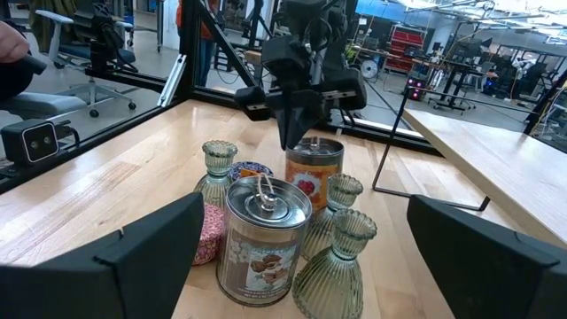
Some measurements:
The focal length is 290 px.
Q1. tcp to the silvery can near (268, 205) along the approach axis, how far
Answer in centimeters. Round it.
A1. 11 centimeters.

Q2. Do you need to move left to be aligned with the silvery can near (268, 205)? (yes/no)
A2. Yes.

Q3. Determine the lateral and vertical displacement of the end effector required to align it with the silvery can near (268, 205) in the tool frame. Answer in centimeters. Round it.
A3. Left 2 centimeters / down 6 centimeters.

